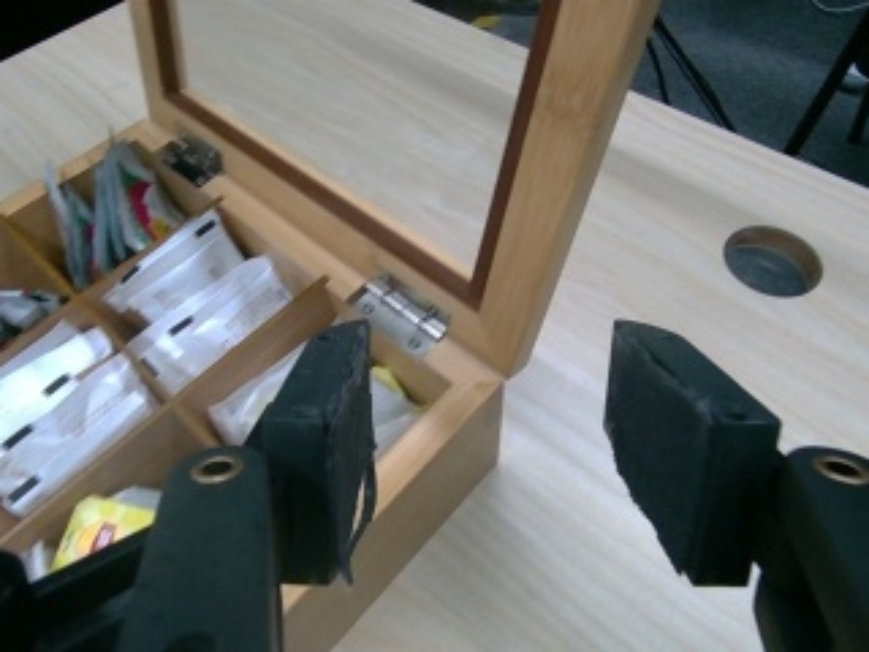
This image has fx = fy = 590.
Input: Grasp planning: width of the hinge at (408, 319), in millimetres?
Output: approximately 18 millimetres
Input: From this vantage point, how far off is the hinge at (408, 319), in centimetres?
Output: approximately 21.6 centimetres
